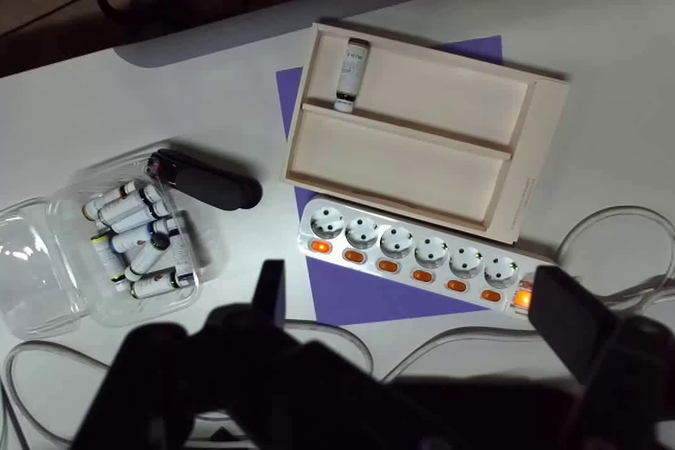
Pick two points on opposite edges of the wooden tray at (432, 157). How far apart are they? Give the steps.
Physical size ≈ 28.5 cm
Edges: (296, 102), (542, 163)
Size in pixels = sqrt((542 - 296)^2 + (163 - 102)^2) = 253 px
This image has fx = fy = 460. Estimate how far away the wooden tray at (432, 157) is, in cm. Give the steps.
Depth = focal length * physical size / size in pixels = 460 * 28.5 / 253 = 51.8 cm
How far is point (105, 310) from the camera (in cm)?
62.3
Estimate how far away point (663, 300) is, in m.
0.540
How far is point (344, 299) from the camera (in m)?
0.599
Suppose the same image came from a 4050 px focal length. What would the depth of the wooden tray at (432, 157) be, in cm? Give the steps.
Depth = focal length * physical size / size in pixels = 4050 * 28.5 / 253 = 456.2 cm
